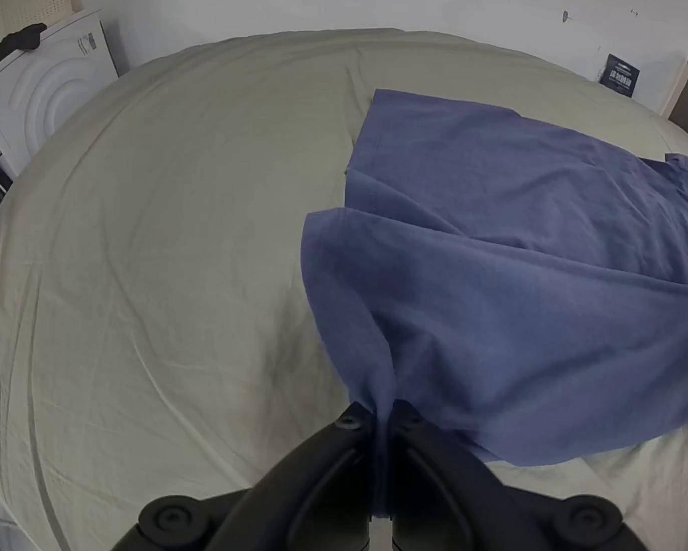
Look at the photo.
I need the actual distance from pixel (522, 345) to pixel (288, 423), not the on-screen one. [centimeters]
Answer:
12.7cm.
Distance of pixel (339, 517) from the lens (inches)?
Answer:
2.4in.
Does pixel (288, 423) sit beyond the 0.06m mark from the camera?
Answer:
Yes.
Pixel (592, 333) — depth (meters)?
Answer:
0.123m.
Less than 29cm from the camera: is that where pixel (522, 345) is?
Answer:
Yes.
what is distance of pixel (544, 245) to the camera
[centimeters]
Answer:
16.5cm.
